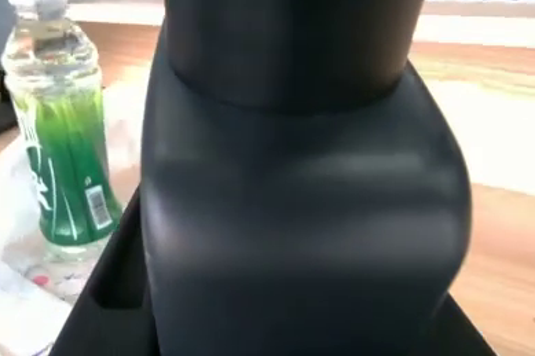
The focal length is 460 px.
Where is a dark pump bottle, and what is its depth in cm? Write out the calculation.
Position in the image: (306, 184)
Opposite edges: (142, 167), (465, 167)
Apparent span = 465 - 142 = 323 px
Actual span ≈ 3.9 cm
Distance from the camera = focal length × actual span / apparent span = 460 × 3.9 / 323 = 5.6 cm
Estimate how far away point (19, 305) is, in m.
0.330
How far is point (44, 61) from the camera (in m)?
0.309
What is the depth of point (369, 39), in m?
0.052
